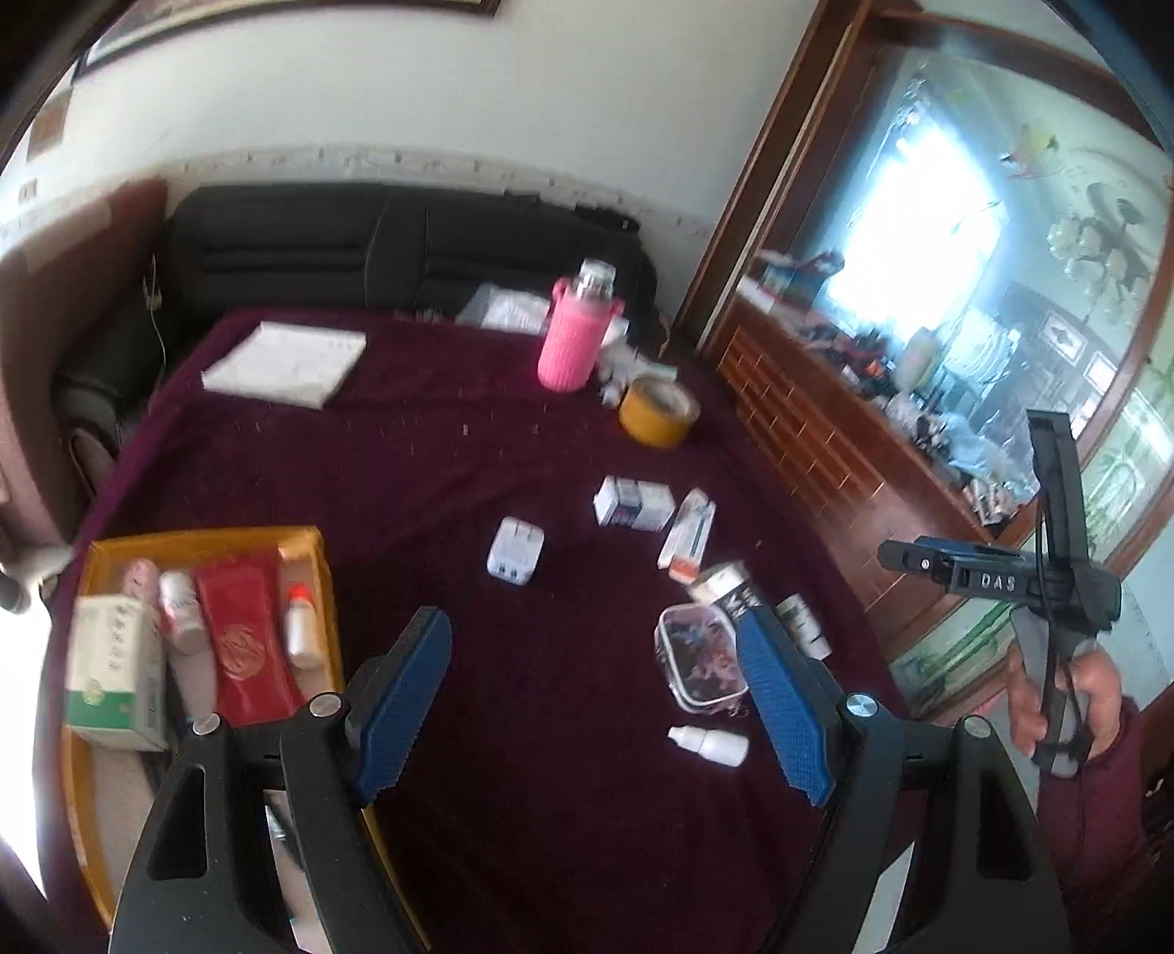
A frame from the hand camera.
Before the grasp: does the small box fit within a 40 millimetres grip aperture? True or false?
false
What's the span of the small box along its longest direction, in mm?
I'd guess 89 millimetres.
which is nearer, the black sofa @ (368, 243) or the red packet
The red packet, by the look of it.
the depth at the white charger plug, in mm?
Roughly 378 millimetres from the viewpoint.
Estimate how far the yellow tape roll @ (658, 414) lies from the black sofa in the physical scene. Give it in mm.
Straight line: 1194 millimetres.
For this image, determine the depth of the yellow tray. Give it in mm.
It's about 290 millimetres away.
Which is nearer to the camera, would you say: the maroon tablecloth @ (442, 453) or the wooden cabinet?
Looks like the maroon tablecloth.
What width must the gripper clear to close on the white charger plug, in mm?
Somewhere near 43 millimetres.
